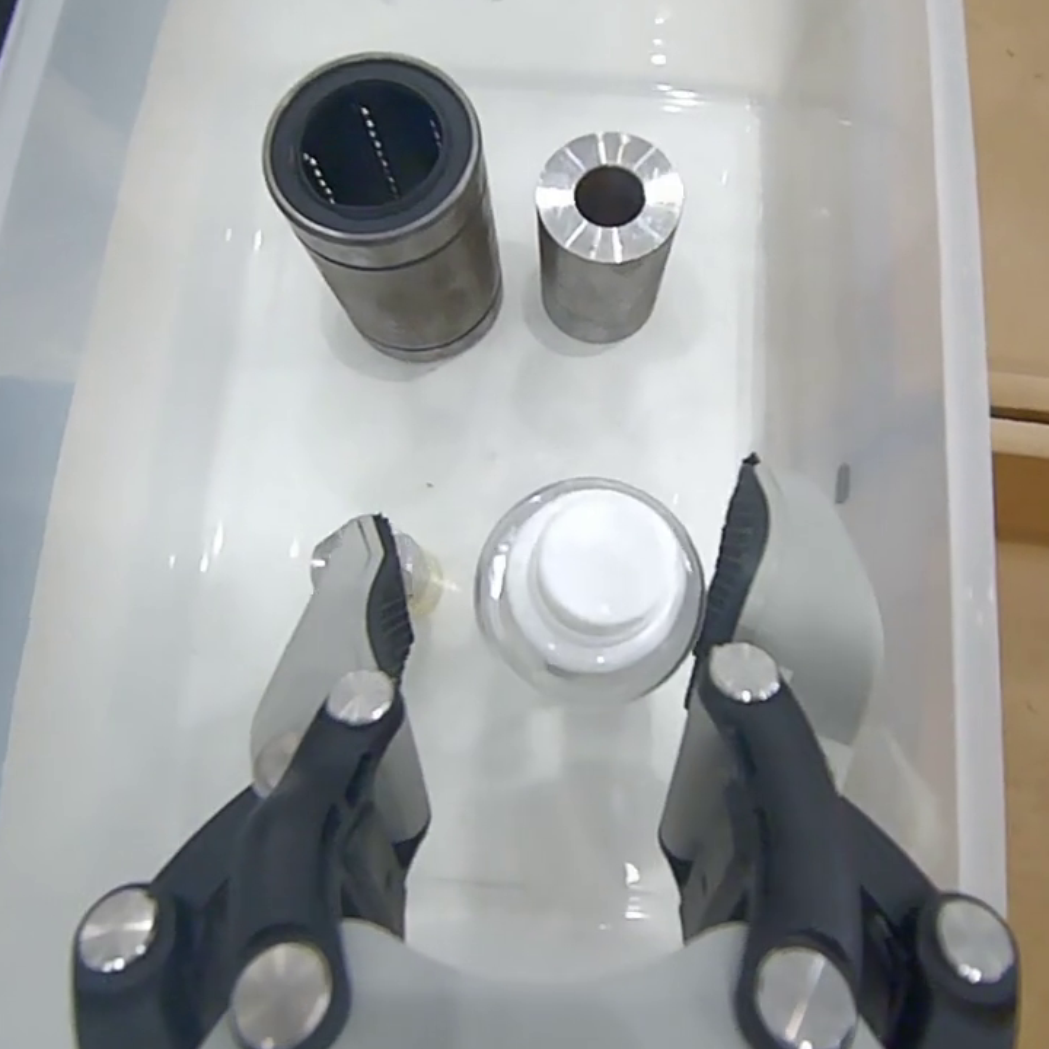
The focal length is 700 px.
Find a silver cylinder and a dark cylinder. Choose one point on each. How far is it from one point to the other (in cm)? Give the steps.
Silver cylinder: pixel (608, 235), depth ≈ 17.7 cm
Dark cylinder: pixel (385, 216), depth ≈ 15.8 cm
Offset in the image plane ≈ 5.2 cm
Depth offset = 17.7 − 15.8 = 1.9 cm
Straight-line distance = √(offset in the image plane² + depth offset²) = √(5.2² + 1.9²) = 5.5 cm
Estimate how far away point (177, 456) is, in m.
0.218
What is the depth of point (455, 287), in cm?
18.8
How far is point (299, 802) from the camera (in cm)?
7.5
